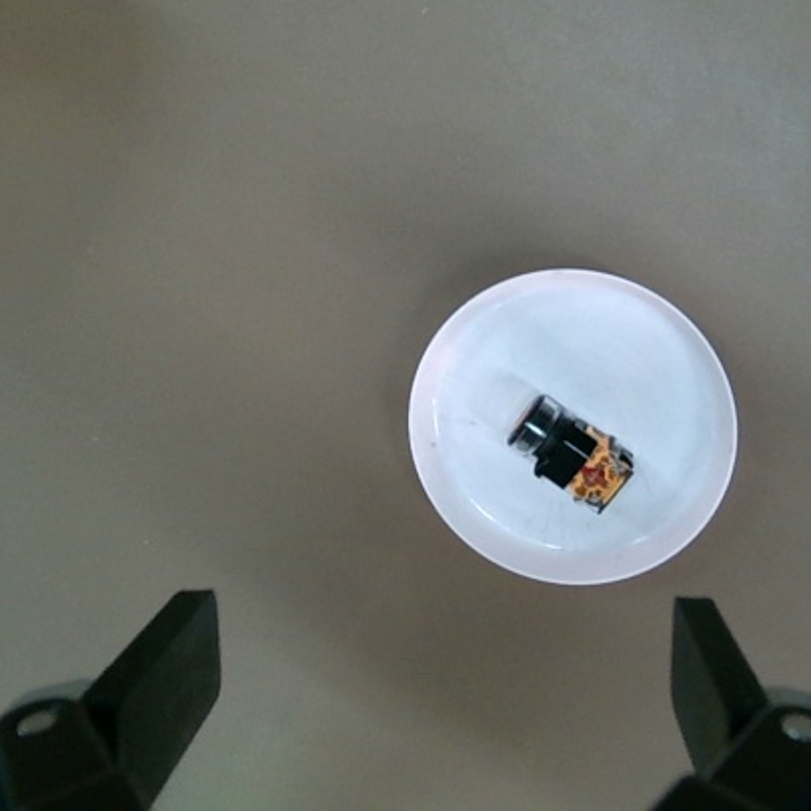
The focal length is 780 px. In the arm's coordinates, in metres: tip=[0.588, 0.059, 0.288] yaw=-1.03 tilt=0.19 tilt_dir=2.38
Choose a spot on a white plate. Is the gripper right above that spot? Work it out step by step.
White plate: pixel (585, 339)
Spot straight below the gripper: (572, 355)
Offset right in the image ≈ 0.007 m
Offset up in the image ≈ 0.010 m
Image right, in the arm's axes = (cos(yaw), sin(yaw)) = (cos(-1.03), sin(-1.03)) = (0.515, -0.857)
Image up, in the arm's axes = (-sin(yaw), cos(yaw)) = (0.857, 0.515)
Move = offset right * image right + offset up * image up = 0.007 * (0.515, -0.857) + 0.010 * (0.857, 0.515) = (0.012, -0.001) m
New position = tip + move = (0.588, 0.059) + (0.012, -0.001) = (0.600, 0.058) m
Length of the move = sqrt(0.012^2 + (-0.001)^2) = 0.012 m
Lined up (within 0.02 m)? 0.012 < 0.02, so yes
